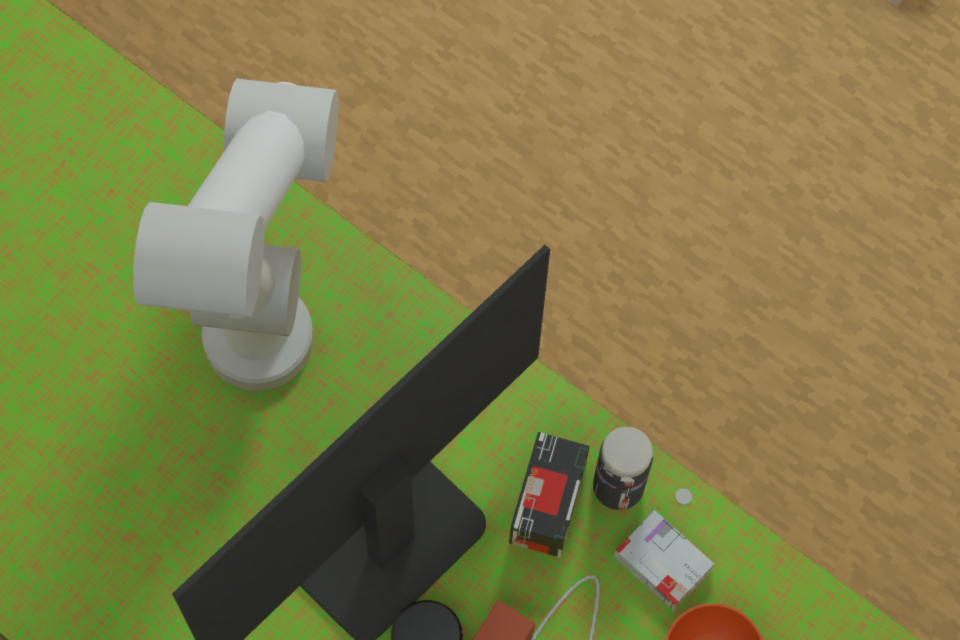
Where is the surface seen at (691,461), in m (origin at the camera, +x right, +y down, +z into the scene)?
(0.337, 0.226, 3.353)

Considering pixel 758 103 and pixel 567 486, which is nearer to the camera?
pixel 567 486

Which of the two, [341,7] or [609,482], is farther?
[341,7]

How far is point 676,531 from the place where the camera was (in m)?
2.53

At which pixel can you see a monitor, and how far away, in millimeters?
(377, 489), 2282 millimeters

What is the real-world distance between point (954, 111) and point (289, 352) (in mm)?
1492

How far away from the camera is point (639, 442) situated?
96.43 inches

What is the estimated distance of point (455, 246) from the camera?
11.433ft

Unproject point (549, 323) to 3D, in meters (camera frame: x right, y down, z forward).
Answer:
(0.114, 0.006, 3.436)

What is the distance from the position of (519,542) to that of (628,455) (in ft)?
0.62

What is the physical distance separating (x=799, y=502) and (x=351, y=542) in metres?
1.03

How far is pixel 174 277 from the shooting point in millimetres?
2086

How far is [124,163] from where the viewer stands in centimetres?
273.2

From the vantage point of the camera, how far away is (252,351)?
2.57 metres

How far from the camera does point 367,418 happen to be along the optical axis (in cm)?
212.1

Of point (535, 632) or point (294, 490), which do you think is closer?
point (294, 490)

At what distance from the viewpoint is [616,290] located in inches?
136.20

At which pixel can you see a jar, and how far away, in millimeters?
(622, 468), 2437 millimeters

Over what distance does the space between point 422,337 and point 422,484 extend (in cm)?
19.6
